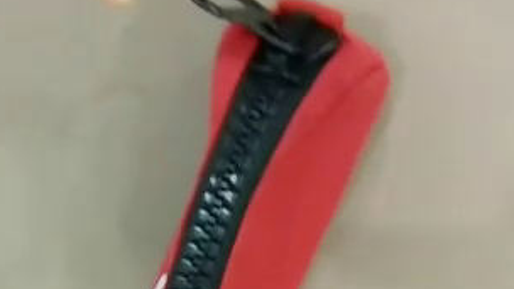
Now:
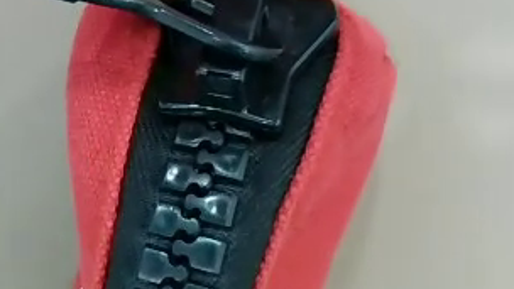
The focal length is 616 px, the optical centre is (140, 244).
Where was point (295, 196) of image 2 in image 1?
[306, 114]
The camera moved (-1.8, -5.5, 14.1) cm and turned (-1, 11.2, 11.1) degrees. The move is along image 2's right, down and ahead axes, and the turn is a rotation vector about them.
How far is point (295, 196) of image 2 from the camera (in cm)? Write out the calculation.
Match in image 1: (306, 114)
Lens distortion: too large to triangulate
Depth ≈ 10.0 cm
